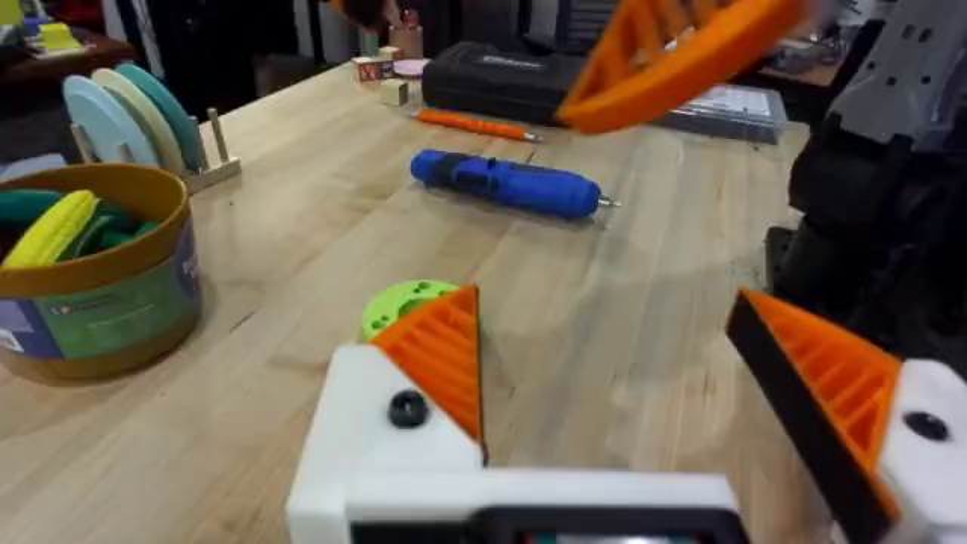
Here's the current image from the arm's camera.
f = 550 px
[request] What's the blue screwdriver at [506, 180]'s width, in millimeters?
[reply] About 46 millimeters.
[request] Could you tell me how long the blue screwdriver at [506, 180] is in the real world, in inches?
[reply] About 9.0 inches.
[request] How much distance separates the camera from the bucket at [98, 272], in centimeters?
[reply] About 31.5 centimeters.
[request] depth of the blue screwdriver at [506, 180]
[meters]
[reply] About 0.562 meters.
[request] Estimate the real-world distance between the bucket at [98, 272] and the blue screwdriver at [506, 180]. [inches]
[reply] About 14.2 inches.
